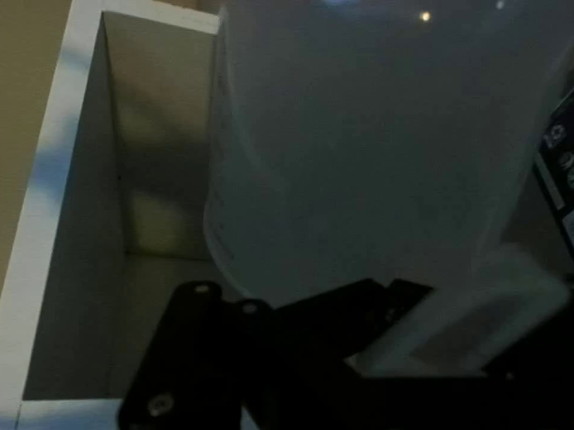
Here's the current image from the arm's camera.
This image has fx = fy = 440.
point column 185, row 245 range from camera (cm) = 49.3
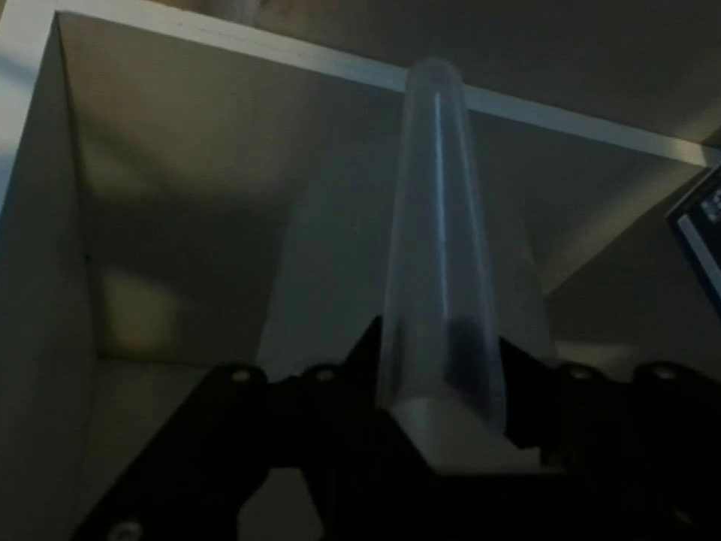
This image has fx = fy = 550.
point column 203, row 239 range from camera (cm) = 29.1
